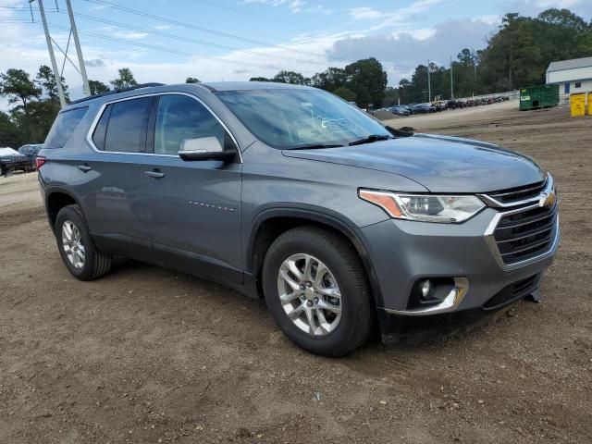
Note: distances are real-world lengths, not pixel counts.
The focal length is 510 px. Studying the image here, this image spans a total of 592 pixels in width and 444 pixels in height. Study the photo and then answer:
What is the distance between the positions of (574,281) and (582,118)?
880 inches

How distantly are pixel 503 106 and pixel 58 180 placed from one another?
64152mm

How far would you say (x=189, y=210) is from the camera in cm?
397

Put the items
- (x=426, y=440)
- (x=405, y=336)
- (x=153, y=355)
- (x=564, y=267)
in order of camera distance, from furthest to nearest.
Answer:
(x=564, y=267), (x=153, y=355), (x=405, y=336), (x=426, y=440)

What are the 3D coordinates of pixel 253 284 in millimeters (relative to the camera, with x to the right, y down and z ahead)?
(-305, 453, 3705)

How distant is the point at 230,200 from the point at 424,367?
5.62 feet

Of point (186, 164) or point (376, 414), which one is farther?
point (186, 164)

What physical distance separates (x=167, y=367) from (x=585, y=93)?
92.2 feet

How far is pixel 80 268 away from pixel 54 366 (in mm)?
2051

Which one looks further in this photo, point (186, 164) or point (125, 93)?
point (125, 93)

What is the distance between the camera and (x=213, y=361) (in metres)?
3.49

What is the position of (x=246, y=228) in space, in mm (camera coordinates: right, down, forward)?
(-346, 42, 3568)

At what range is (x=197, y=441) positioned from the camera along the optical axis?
8.70 feet

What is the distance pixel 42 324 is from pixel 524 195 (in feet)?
13.0

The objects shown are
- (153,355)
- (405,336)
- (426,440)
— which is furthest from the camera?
(153,355)

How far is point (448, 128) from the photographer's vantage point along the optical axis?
26.0m

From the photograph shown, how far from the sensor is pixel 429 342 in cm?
346

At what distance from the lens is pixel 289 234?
11.0ft

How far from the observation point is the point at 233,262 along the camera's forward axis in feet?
12.4

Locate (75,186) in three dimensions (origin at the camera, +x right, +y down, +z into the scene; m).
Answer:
(-2.26, -0.36, 5.22)

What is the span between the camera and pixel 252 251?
3588 mm

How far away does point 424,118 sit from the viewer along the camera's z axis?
50844mm
